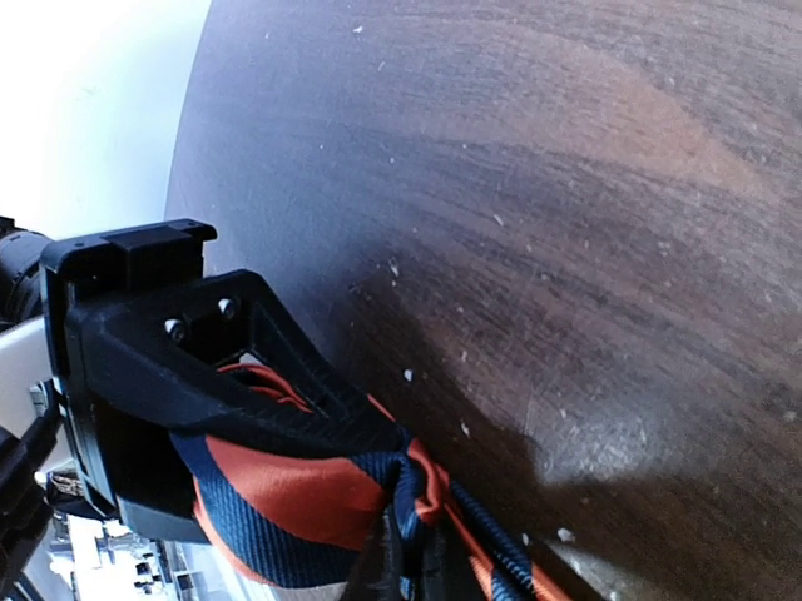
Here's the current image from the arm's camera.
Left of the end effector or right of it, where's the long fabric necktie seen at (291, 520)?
left

